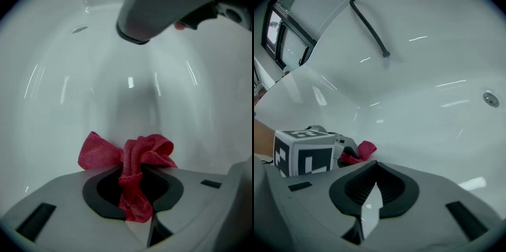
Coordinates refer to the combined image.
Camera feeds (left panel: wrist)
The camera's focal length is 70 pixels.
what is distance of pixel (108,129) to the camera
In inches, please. Pixel (108,129) sits about 5.0 in away.
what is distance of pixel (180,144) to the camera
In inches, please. Pixel (180,144) sits about 4.2 in away.
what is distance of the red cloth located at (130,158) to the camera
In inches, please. The red cloth located at (130,158) sits about 3.5 in away.
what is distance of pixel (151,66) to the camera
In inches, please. Pixel (151,66) sits about 4.8 in away.
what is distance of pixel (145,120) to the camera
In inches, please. Pixel (145,120) sits about 4.6 in away.
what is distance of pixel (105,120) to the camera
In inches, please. Pixel (105,120) sits about 5.0 in away.
